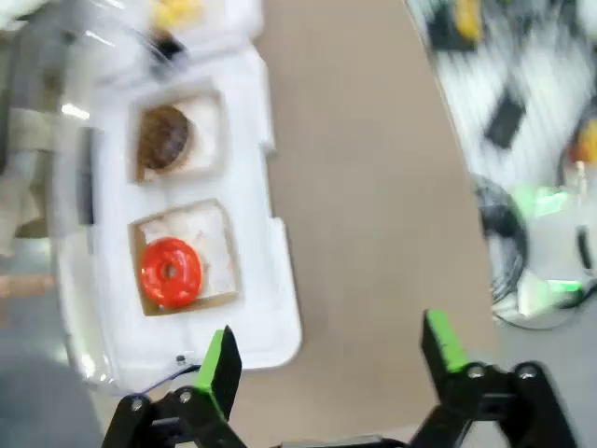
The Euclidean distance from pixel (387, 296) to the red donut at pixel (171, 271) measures 274 mm.
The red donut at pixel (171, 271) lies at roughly 411 mm from the camera.
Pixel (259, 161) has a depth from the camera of 424 mm.
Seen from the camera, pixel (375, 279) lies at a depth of 406 mm.
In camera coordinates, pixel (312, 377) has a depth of 408 mm.
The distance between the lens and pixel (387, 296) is 401 mm.
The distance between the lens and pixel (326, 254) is 418 mm.
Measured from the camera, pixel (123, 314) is 452 mm away.
